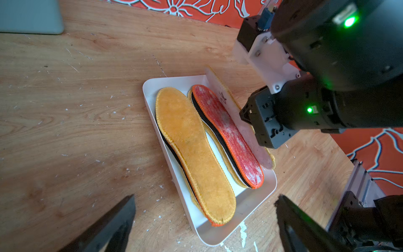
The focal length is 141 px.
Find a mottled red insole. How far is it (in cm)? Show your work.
Location: (227, 133)
Opposite edges: (195, 85), (259, 187)
Apparent size = √((259 − 195)² + (187 − 85)²) = 120 px
Real size ≈ 23.7 cm
Distance from the camera = focal length × real size ÷ apparent size = 141 × 23.7 ÷ 120 = 27.8 cm
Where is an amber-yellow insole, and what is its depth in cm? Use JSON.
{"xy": [191, 148], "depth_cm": 23.4}
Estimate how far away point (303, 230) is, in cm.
6.8
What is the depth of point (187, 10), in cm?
52.4
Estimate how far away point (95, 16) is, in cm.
33.1
